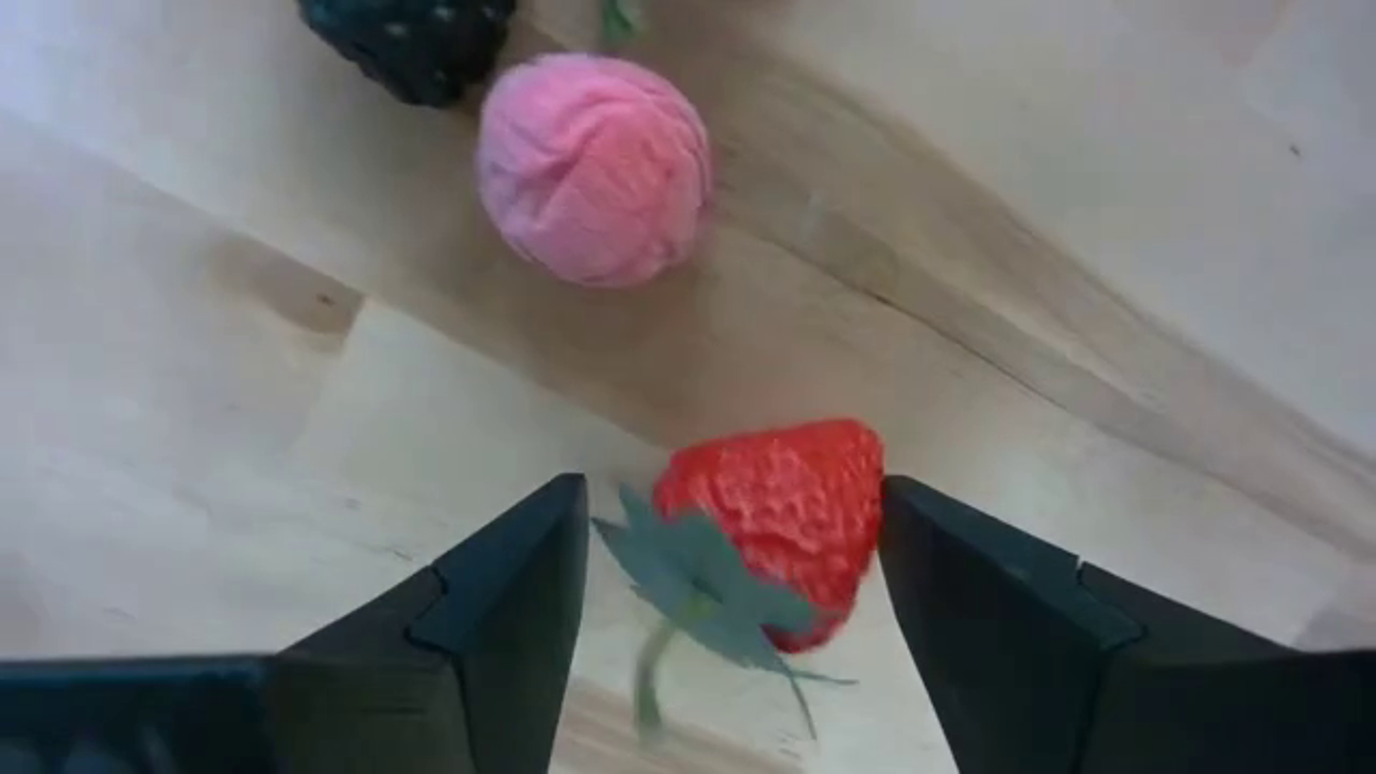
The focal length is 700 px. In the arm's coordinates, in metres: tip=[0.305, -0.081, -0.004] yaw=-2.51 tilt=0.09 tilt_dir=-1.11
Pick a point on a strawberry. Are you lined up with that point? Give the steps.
Strawberry: at (777, 527)
Where the gripper would land: (756, 507)
Offset right in the image ≈ 0.001 m
Offset up in the image ≈ 0.002 m
Image right, in the arm's axes = (cos(yaw), sin(yaw)) = (cos(-2.51), sin(-2.51)) = (-0.807, -0.590)
Image up, in the arm's axes = (-sin(yaw), cos(yaw)) = (0.590, -0.807)
Move = offset right × image right + offset up × image up = 0.001 × (-0.807, -0.590) + 0.002 × (0.590, -0.807) = (0.000, -0.002) m
Target = tip + move = (0.305, -0.081) + (0.000, -0.002) = (0.305, -0.083) m
Length of the move = √(0.000² + (-0.002)²) = 0.002 m
Lined up (within 0.02 m)? 0.002 < 0.02, so yes
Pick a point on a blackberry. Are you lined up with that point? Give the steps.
Blackberry: at (409, 33)
Where the gripper would land: (756, 507)
Offset right in the image ≈ -0.041 m
Offset up in the image ≈ 0.064 m
Image right, in the arm's axes = (cos(yaw), sin(yaw)) = (cos(-2.51), sin(-2.51)) = (-0.807, -0.590)
Image up, in the arm's axes = (-sin(yaw), cos(yaw)) = (0.590, -0.807)
Move = offset right × image right + offset up × image up = -0.041 × (-0.807, -0.590) + 0.064 × (0.590, -0.807) = (0.071, -0.027) m
Target = tip + move = (0.305, -0.081) + (0.071, -0.027) = (0.376, -0.108) m
Length of the move = √(0.071² + (-0.027)²) = 0.076 m
Lined up (within 0.02 m)? 0.076 ≥ 0.02, so no
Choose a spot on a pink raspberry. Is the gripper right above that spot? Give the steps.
Pink raspberry: at (592, 166)
Where the gripper would land: (756, 507)
Offset right in the image ≈ -0.021 m
Offset up in the image ≈ 0.049 m
Image right, in the arm's axes = (cos(yaw), sin(yaw)) = (cos(-2.51), sin(-2.51)) = (-0.807, -0.590)
Image up, in the arm's axes = (-sin(yaw), cos(yaw)) = (0.590, -0.807)
Move = offset right × image right + offset up × image up = -0.021 × (-0.807, -0.590) + 0.049 × (0.590, -0.807) = (0.046, -0.027) m
Target = tip + move = (0.305, -0.081) + (0.046, -0.027) = (0.351, -0.108) m
Length of the move = √(0.046² + (-0.027)²) = 0.053 m
Lined up (within 0.02 m)? 0.053 ≥ 0.02, so no
